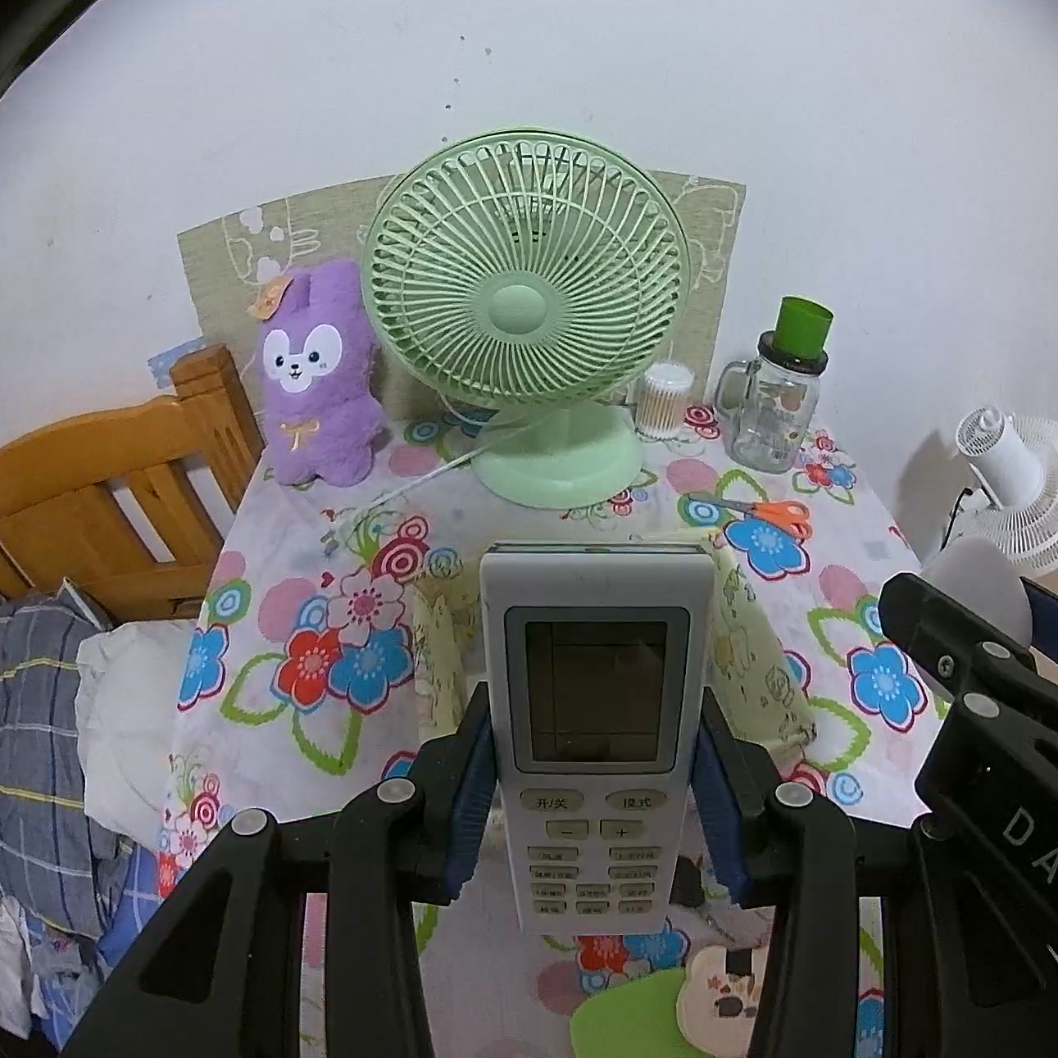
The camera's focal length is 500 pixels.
> Looking at the picture, what's the actual width of the white remote control?
1. 0.029 metres 2. 0.058 metres 3. 0.041 metres
3
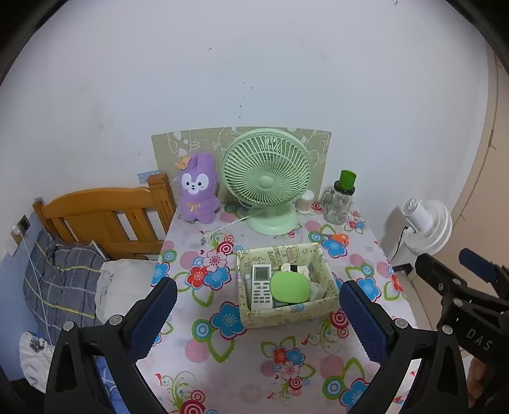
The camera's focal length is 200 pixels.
> Looking at the picture, what's the actual width of the green fan?
1. 0.074 metres 2. 0.105 metres 3. 0.211 metres 4. 0.149 metres
3
